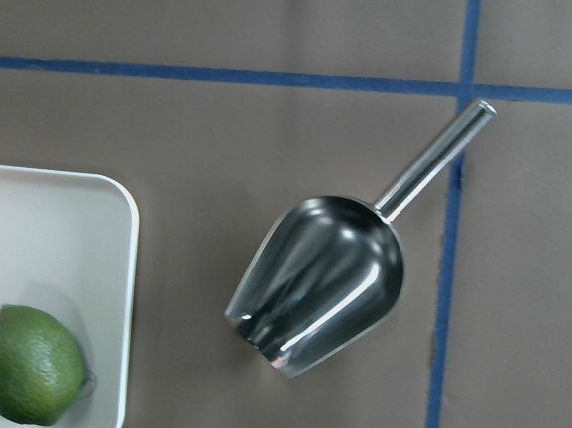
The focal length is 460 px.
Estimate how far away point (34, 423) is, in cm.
33.7
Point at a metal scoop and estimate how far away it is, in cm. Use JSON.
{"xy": [322, 278], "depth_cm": 32.3}
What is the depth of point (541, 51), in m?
0.33
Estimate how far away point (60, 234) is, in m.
0.38
